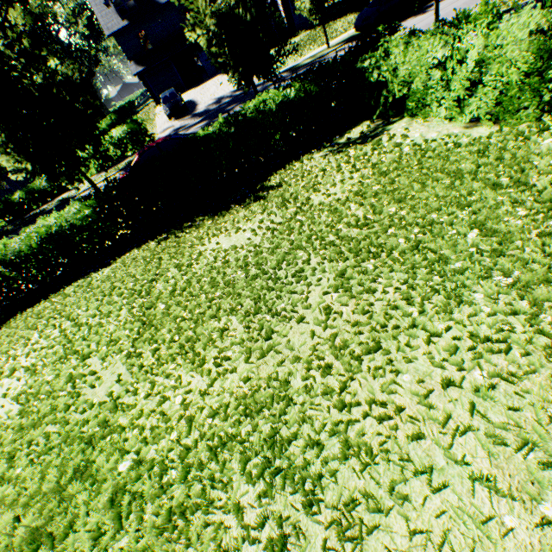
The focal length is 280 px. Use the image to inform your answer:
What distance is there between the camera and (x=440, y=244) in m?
3.18

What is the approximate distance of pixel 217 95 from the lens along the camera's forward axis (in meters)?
23.8

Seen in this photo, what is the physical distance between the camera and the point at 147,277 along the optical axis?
602 cm

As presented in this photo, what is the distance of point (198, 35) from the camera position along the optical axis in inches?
340

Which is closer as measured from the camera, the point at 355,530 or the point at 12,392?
the point at 355,530

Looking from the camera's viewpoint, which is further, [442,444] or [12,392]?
[12,392]

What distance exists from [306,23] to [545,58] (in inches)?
1399

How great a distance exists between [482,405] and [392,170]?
4.31m

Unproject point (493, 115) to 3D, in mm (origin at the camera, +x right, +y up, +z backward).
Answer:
(3659, 2702, -4637)

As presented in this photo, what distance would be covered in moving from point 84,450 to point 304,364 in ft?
8.17

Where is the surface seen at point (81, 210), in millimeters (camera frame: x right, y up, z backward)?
(-6172, 2066, -8758)

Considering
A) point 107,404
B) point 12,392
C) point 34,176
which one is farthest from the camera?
point 34,176

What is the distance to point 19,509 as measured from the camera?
2580 mm

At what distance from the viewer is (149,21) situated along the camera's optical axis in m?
28.3

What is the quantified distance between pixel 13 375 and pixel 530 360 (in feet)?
25.3

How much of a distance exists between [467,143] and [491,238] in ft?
8.44

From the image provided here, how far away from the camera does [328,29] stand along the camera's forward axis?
24406 mm

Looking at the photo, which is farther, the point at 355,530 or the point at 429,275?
the point at 429,275

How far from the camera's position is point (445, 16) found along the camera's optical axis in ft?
44.3

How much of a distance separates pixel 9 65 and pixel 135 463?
11209 mm

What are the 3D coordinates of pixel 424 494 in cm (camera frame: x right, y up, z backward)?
(82, -121, -152)

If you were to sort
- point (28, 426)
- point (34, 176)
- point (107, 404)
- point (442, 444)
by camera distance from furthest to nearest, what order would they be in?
point (34, 176) > point (28, 426) > point (107, 404) > point (442, 444)

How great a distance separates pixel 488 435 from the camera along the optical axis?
154cm
